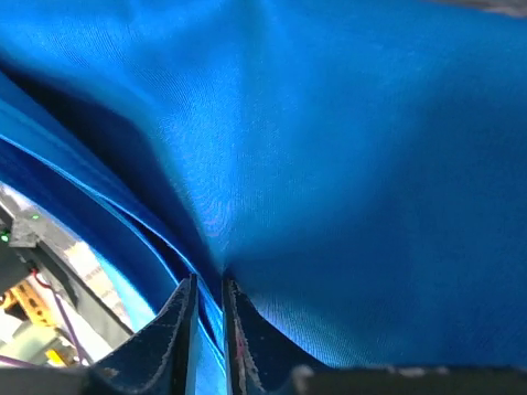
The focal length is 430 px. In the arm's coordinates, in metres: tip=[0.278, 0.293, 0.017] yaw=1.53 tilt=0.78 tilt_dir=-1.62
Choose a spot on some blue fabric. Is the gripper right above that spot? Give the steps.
Blue fabric: pixel (361, 162)
Going straight down, the gripper lands at: (215, 284)
Gap right in the image ≈ 0.037 m
Gap up in the image ≈ 0.077 m
Image right, in the arm's axes = (cos(yaw), sin(yaw)) = (cos(1.53), sin(1.53)) = (0.041, 0.999)
Image up, in the arm's axes = (-sin(yaw), cos(yaw)) = (-0.999, 0.041)
Move = gap right * image right + gap up * image up = 0.037 * (0.041, 0.999) + 0.077 * (-0.999, 0.041) = (-0.075, 0.040) m
New position = tip + move = (0.278, 0.293) + (-0.075, 0.040) = (0.203, 0.333) m
Distance to move = sqrt((-0.075)^2 + 0.040^2) = 0.085 m
Lined up (within 0.02 m)? 0.085 >= 0.02, so no
